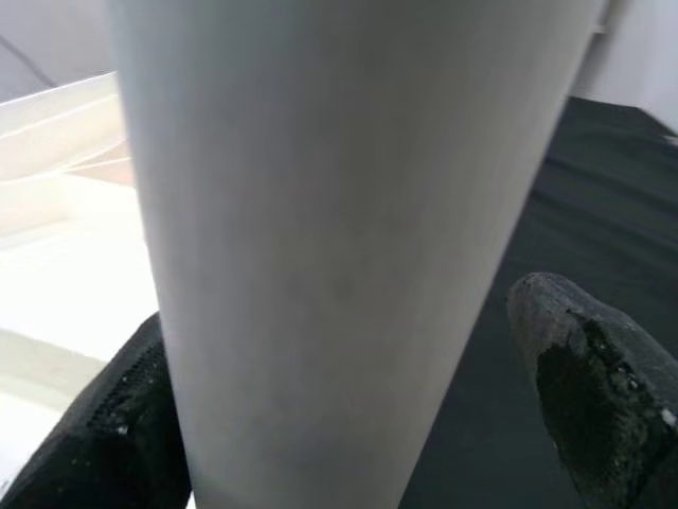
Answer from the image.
Input: depth from camera for pixel x=11, y=364
Tell me briefly.
Output: Pixel x=11, y=364 sits 8 inches from the camera.
Input: how far is it pixel x=616, y=18 to pixel x=476, y=163
Tell me briefly.
Output: The straight-line distance between pixel x=616, y=18 and pixel x=476, y=163 is 42 inches.
Input: Depth to pixel x=616, y=18, please. Tell me briefly.
Output: Relative to the camera, pixel x=616, y=18 sits at a depth of 34 inches.
Input: What's the difference between how far pixel x=65, y=313 is and how far pixel x=599, y=383 is from the camera? Tell me briefly.
Output: The range offset of pixel x=65, y=313 beyond pixel x=599, y=383 is 6 inches.
Input: pixel x=476, y=163 further than 3.8 inches from cam
Output: No.
Input: Give me the depth of pixel x=489, y=137. Tell me briefly.
Output: Measured from the camera, pixel x=489, y=137 is 2 inches away.
